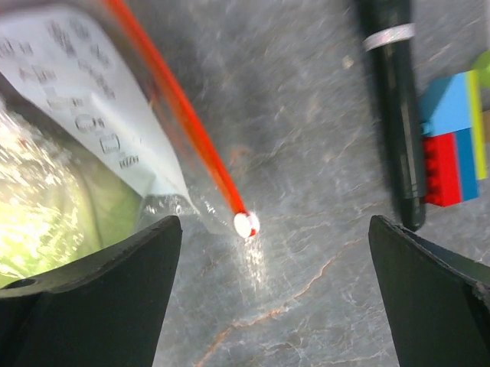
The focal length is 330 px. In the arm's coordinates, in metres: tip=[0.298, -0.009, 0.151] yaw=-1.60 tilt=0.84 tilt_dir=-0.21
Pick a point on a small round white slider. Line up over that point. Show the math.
Small round white slider: at (245, 223)
Going straight down, the gripper lands at: (244, 193)
Error right in the picture ≈ 0.001 m
Error up in the picture ≈ -0.026 m
Picture right, in the arm's axes = (cos(yaw), sin(yaw)) = (cos(-1.60), sin(-1.60)) = (-0.029, -1.000)
Picture up, in the arm's axes = (-sin(yaw), cos(yaw)) = (1.000, -0.029)
Move = error right × picture right + error up × picture up = 0.001 × (-0.029, -1.000) + (-0.026) × (1.000, -0.029) = (-0.026, 0.000) m
New position = tip + move = (0.298, -0.009) + (-0.026, 0.000) = (0.272, -0.009) m
Length of the move = √((-0.026)² + 0.000²) = 0.026 m
Lined up to begin with (within 0.02 m)? 0.026 ≥ 0.02, so no
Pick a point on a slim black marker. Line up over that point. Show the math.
Slim black marker: at (400, 115)
Going straight down, the gripper lands at: (244, 193)
Error right in the picture ≈ 0.125 m
Error up in the picture ≈ 0.066 m
Picture right, in the arm's axes = (cos(yaw), sin(yaw)) = (cos(-1.60), sin(-1.60)) = (-0.029, -1.000)
Picture up, in the arm's axes = (-sin(yaw), cos(yaw)) = (1.000, -0.029)
Move = error right × picture right + error up × picture up = 0.125 × (-0.029, -1.000) + 0.066 × (1.000, -0.029) = (0.062, -0.127) m
New position = tip + move = (0.298, -0.009) + (0.062, -0.127) = (0.360, -0.136) m
Length of the move = √(0.062² + (-0.127)²) = 0.141 m
Lined up to begin with (within 0.02 m)? 0.141 ≥ 0.02, so no
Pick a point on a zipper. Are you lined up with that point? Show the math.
Zipper: at (178, 100)
Going straight down, the gripper lands at: (244, 193)
Error right in the picture ≈ -0.053 m
Error up in the picture ≈ 0.075 m
Picture right, in the arm's axes = (cos(yaw), sin(yaw)) = (cos(-1.60), sin(-1.60)) = (-0.029, -1.000)
Picture up, in the arm's axes = (-sin(yaw), cos(yaw)) = (1.000, -0.029)
Move = error right × picture right + error up × picture up = -0.053 × (-0.029, -1.000) + 0.075 × (1.000, -0.029) = (0.077, 0.051) m
New position = tip + move = (0.298, -0.009) + (0.077, 0.051) = (0.375, 0.042) m
Length of the move = √(0.077² + 0.051²) = 0.092 m
Lined up (within 0.02 m)? 0.092 ≥ 0.02, so no
